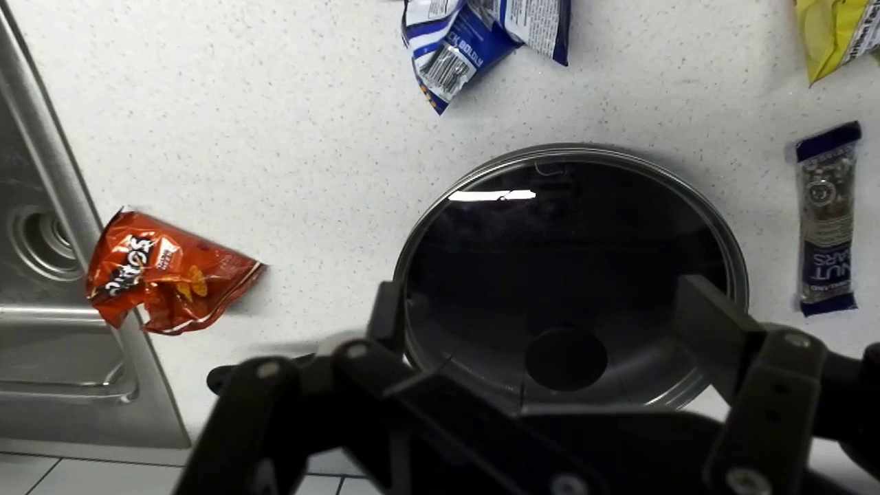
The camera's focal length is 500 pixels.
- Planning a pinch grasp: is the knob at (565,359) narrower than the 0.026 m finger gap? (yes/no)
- no
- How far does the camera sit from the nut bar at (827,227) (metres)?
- I'd say 0.390 m.
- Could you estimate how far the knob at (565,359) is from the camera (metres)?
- That's 0.360 m.
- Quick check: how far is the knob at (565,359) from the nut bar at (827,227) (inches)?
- That's roughly 9.2 in.
